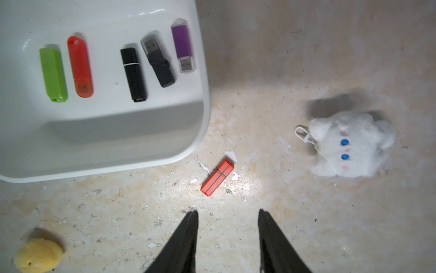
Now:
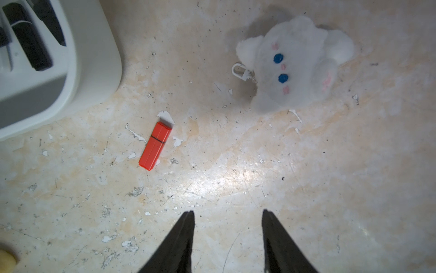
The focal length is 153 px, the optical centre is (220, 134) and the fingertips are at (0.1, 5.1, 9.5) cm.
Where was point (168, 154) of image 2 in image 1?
[225, 185]
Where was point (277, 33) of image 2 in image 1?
[346, 123]
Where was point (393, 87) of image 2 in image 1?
[416, 166]
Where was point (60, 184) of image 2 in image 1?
[123, 193]
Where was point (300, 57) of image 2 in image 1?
[363, 147]
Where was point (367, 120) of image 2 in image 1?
[391, 187]
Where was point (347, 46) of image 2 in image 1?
[393, 139]
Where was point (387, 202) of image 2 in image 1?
[394, 252]
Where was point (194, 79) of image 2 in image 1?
[262, 131]
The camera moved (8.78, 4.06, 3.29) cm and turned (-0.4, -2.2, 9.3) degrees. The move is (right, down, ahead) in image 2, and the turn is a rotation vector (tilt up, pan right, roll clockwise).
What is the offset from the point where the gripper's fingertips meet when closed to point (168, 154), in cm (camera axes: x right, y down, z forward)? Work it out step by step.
Match in image 1: (225, 185)
Lens distortion: small
Corrected for the turn = (225, 185) rotated by (0.4, 2.2, -9.3) degrees = (239, 182)
Disparity in x = 239 - 168 = 71 px
Pixels from centre = 239 - 220 = 19 px
Depth = (focal length × move right - pixels from centre × move ahead) / disparity = (153 × 8.78 - 19 × 3.29) / 71 = (1343.34 - 62.51) / 71 = 1280.83 / 71 = 18.0 cm
Right of the camera ≈ -6.2 cm
Down from the camera ≈ 2.2 cm
From the fingertips = (right, down, depth) - fingertips = (-6.2, 2.2, 18.0) - (0.1, 5.1, 9.5) = (-6.3, -2.9, 8.5) cm
Would the fingertips close on that exact spot? no
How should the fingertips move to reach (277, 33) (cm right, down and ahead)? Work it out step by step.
Match in image 1: (346, 123)
Lens distortion: small
Corrected for the turn = (346, 123) rotated by (0.4, 2.2, -9.3) degrees = (353, 100)
Disparity in x = 353 - 277 = 76 px
Pixels from centre = 353 - 220 = 133 px
Depth = (focal length × move right - pixels from centre × move ahead) / disparity = (153 × 8.78 - 133 × 3.29) / 76 = (1343.34 - 437.57) / 76 = 905.77 / 76 = 11.9 cm
Right of the camera ≈ 4.4 cm
Down from the camera ≈ -7.3 cm
From the fingertips = (right, down, depth) - fingertips = (4.4, -7.3, 11.9) - (0.1, 5.1, 9.5) = (4.3, -12.4, 2.4) cm
Would the fingertips close on that exact spot? no
